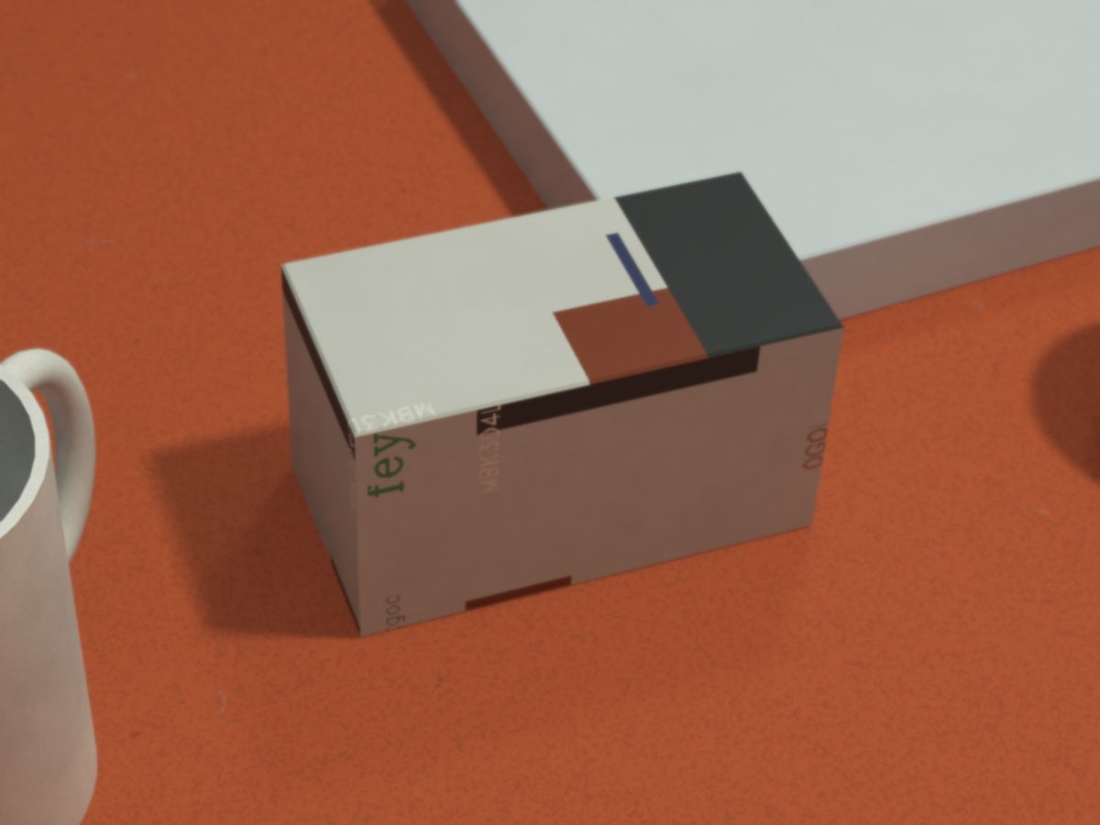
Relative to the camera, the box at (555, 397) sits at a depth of 61.0 cm.
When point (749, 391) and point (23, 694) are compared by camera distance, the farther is point (749, 391).
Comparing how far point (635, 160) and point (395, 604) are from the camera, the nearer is point (395, 604).
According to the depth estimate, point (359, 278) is 63.6 cm from the camera.
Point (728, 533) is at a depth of 67.1 cm.
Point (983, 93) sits 78.1 cm from the camera.
